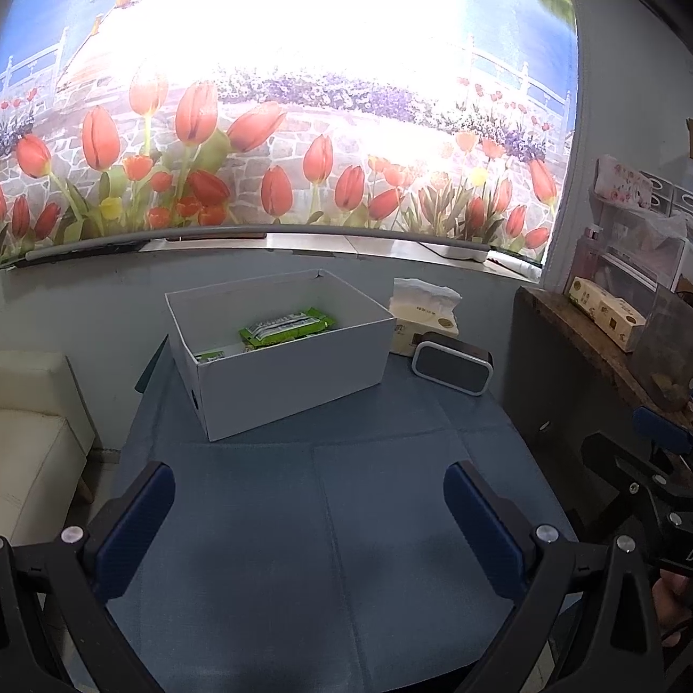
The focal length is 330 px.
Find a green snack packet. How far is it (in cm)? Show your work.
Position in the image: (288, 327)
Edges: (242, 341), (331, 316)
Size in the image = sqrt((331 - 242)^2 + (341 - 316)^2) = 92 px
Real size ≈ 16.6 cm
Depth = focal length * real size / size in the image = 330 * 16.6 / 92 = 59.5 cm
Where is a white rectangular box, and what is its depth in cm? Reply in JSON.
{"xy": [285, 368], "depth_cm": 39.0}
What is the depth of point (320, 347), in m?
0.402
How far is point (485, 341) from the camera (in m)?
0.840
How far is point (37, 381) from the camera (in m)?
0.640
